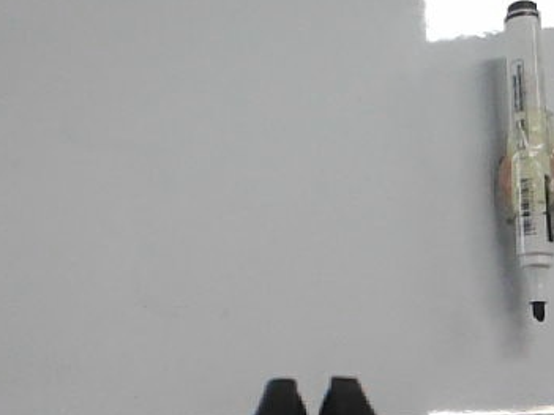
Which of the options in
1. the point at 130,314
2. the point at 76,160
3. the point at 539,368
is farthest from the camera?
the point at 76,160

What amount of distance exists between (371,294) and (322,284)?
21 millimetres

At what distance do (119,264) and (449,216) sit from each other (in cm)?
14.6

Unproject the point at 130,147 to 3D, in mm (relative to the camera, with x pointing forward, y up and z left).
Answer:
(362, 28, 67)

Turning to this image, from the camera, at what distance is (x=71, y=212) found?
1.164 feet

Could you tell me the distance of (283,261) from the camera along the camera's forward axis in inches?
13.29

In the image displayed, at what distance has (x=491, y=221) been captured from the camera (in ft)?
1.096

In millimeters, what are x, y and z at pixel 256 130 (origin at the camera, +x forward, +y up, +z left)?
(358, 36, 9)

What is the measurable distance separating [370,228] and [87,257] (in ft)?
0.410

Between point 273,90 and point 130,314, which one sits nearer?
point 130,314

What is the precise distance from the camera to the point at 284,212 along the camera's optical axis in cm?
34.4

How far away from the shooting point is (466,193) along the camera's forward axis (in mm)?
339

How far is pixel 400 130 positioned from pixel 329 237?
2.35 inches

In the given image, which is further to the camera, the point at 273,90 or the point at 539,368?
the point at 273,90

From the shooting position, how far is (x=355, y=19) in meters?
0.370

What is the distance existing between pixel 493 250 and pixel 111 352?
0.553 ft

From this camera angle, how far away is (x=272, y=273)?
336mm

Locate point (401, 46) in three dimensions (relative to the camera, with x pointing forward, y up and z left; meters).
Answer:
(0.364, 0.076, -0.059)

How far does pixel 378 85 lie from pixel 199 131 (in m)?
0.085

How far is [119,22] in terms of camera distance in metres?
0.382

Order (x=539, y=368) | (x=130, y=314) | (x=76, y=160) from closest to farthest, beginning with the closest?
1. (x=539, y=368)
2. (x=130, y=314)
3. (x=76, y=160)

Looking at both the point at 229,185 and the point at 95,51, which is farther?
the point at 95,51

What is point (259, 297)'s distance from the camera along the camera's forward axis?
334 mm
